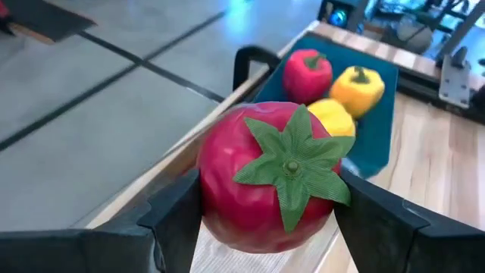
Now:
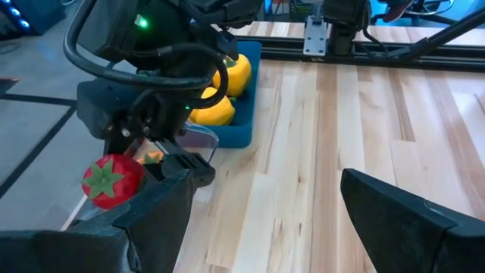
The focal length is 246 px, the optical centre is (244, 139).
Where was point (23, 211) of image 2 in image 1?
[59, 145]
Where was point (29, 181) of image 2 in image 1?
[73, 118]
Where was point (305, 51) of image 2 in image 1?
[441, 95]
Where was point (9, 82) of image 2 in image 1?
[89, 22]
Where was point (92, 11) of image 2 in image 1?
moved
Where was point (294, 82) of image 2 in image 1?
[419, 127]
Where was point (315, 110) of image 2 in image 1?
[447, 173]
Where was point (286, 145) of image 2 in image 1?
hidden
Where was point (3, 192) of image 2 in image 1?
[49, 120]
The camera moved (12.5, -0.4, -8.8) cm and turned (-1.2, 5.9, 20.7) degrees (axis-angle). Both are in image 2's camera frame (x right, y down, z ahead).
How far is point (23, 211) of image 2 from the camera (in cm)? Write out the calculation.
Match in image 1: (59, 145)
Lens distortion: small
Corrected for the turn = (59, 145) rotated by (1.2, -5.9, -20.7) degrees = (32, 215)
Shift in x = 32 - 23 = 9 px, too small to triangulate
Depth ≈ 133.5 cm
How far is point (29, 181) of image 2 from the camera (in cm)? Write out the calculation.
Match in image 1: (73, 118)
Lens distortion: small
Corrected for the turn = (73, 118) rotated by (1.2, -5.9, -20.7) degrees = (36, 183)
Shift in x = 36 - 29 = 7 px, too small to triangulate
Depth ≈ 145.9 cm
